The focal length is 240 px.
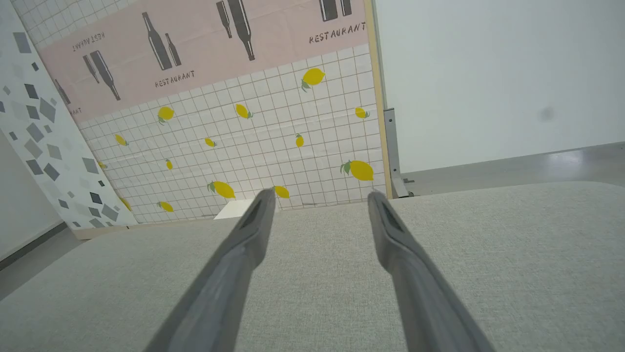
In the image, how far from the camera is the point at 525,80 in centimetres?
84.2

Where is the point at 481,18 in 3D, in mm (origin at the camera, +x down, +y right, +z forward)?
(-525, 566, 789)

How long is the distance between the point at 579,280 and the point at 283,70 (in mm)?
803

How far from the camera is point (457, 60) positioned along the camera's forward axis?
2.799ft

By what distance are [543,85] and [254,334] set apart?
117.3 cm

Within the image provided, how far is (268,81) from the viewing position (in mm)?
813

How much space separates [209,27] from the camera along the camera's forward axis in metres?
0.770

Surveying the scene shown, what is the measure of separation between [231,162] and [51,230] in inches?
64.03

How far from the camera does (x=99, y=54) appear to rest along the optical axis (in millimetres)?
865

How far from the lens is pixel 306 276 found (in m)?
0.281

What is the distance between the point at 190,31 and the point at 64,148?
2.887 feet

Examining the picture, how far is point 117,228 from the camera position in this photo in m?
1.275

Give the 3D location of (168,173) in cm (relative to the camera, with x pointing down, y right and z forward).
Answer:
(-0.6, -62.9, 104.6)

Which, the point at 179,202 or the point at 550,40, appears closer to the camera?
the point at 550,40

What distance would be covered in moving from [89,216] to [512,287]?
173.7cm

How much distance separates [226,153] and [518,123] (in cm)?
113.2

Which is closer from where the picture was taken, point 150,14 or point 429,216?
point 429,216

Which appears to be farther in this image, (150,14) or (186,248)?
(150,14)

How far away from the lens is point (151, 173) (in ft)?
3.487

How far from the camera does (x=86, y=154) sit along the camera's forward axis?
3.497 feet

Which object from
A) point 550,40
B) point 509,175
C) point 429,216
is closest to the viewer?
point 429,216

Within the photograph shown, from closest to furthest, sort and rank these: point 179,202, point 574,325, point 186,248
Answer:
point 574,325 < point 186,248 < point 179,202

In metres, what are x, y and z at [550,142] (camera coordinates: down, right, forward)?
(-0.127, 0.922, 0.912)
